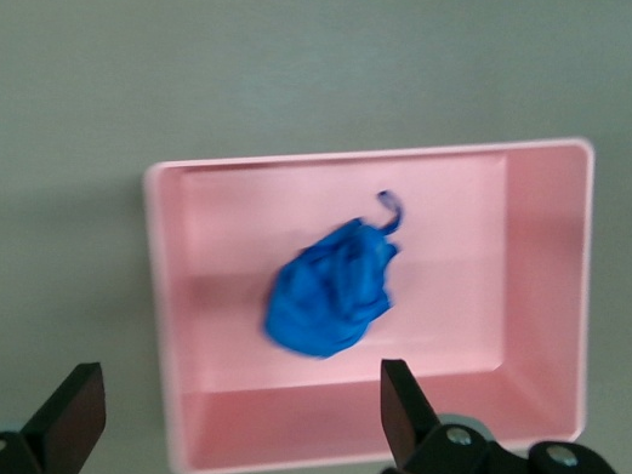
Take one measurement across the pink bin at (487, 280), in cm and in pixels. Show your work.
True span ~ 32.7 cm
Opposite edges: (158, 320), (587, 295)
Span in the image = sqrt((587 - 158)**2 + (320 - 295)**2) = 430 px
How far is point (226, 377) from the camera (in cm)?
45.2
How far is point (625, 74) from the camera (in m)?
0.43
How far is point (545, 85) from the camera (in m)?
0.42
